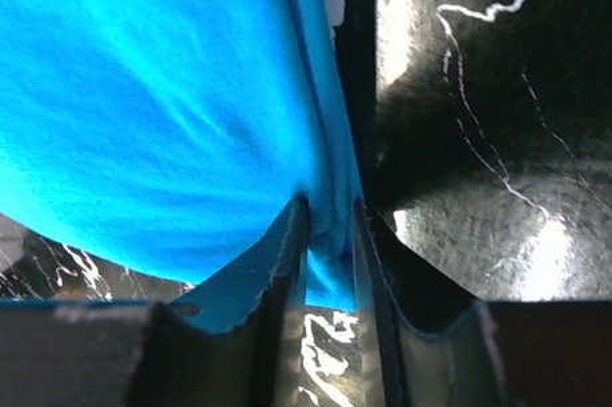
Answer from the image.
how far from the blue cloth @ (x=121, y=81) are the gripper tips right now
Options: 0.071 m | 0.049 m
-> 0.071 m
